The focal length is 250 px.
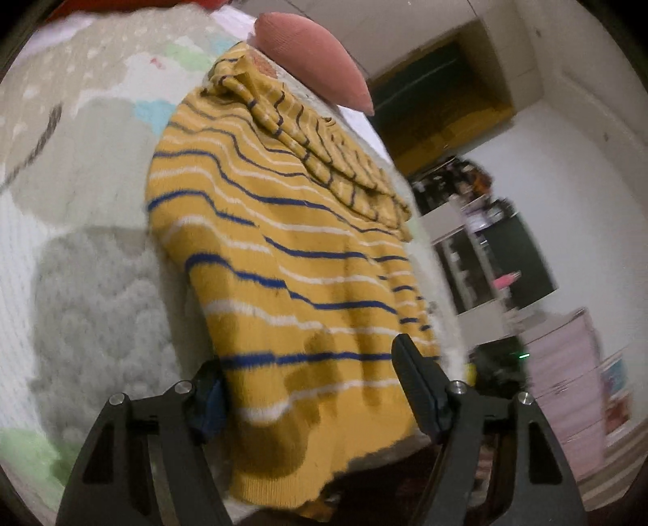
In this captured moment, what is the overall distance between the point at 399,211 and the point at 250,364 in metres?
0.341

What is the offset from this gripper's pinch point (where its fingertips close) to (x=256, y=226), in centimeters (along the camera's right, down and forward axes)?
(-4.1, -6.2, 2.0)

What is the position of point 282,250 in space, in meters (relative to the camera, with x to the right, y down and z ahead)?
(-0.026, -0.013, 0.165)

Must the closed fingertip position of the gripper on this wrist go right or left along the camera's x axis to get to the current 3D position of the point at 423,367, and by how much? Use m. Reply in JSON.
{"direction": "right", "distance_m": 0.040}

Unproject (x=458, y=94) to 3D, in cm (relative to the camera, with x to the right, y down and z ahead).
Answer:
(178.2, -228.9, 225.8)

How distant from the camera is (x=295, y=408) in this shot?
107mm

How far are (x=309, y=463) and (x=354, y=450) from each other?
0.050 meters

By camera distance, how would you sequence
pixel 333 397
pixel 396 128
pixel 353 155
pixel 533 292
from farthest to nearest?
pixel 396 128 → pixel 533 292 → pixel 353 155 → pixel 333 397

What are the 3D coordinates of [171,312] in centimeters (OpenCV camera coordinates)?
(-6.7, 1.9, 9.4)

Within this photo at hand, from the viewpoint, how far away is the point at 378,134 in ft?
9.892

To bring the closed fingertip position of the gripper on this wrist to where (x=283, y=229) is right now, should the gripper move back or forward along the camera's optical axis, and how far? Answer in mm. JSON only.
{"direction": "forward", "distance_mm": 47}

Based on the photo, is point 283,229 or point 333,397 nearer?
point 333,397

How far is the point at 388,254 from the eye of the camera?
0.919 feet

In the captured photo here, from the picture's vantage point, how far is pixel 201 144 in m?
0.138

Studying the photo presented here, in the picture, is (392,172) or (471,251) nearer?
(392,172)

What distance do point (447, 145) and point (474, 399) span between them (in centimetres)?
295.9

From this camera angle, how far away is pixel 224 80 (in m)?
0.177

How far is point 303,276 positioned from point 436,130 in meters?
3.118

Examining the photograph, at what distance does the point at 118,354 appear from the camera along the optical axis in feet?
0.222

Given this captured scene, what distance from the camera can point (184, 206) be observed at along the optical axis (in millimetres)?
107

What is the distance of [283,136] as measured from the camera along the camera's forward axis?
22.8cm

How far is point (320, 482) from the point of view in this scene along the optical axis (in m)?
0.096

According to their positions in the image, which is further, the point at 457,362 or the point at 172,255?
the point at 457,362

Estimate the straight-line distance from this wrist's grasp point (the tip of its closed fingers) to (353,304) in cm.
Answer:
5.7

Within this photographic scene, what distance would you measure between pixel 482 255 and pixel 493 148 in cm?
144.8

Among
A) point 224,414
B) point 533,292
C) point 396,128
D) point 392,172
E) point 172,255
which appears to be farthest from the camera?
point 396,128

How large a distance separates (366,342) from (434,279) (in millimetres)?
394
